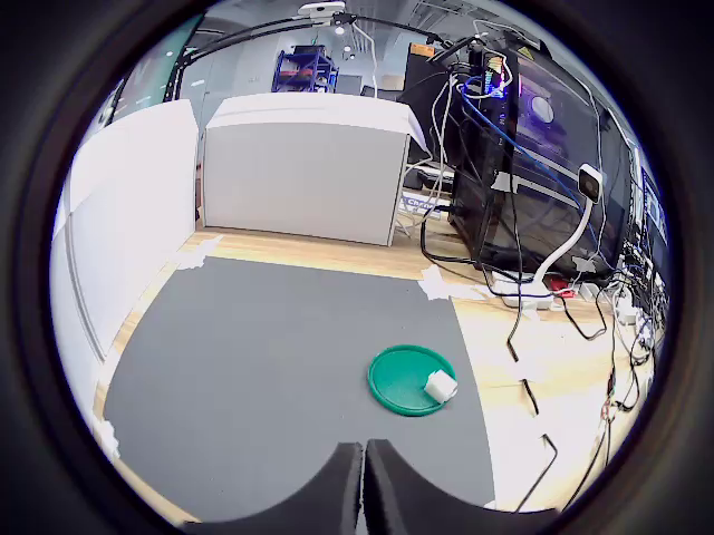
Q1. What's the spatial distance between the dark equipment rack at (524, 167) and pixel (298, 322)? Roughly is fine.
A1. 395 millimetres

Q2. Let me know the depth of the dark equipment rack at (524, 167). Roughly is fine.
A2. 393 millimetres

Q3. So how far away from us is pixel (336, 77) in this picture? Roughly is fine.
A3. 4037 millimetres

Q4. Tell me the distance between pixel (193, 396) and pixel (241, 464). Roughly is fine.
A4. 84 millimetres

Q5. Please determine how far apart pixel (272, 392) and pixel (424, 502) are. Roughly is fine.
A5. 239 millimetres

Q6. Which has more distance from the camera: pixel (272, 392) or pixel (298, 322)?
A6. Pixel (298, 322)

